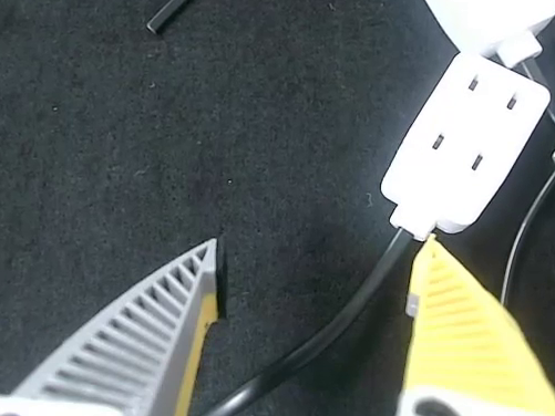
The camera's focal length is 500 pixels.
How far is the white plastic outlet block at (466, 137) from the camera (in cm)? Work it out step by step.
Physical size ~ 5.7 cm
Opposite edges: (411, 232), (507, 69)
Size in the image = sqrt((507 - 411)**2 + (232 - 69)**2) = 189 px
Depth = focal length * physical size / size in the image = 500 * 5.7 / 189 = 15.1 cm
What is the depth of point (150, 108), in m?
0.188
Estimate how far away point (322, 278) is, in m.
0.162
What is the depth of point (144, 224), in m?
0.175
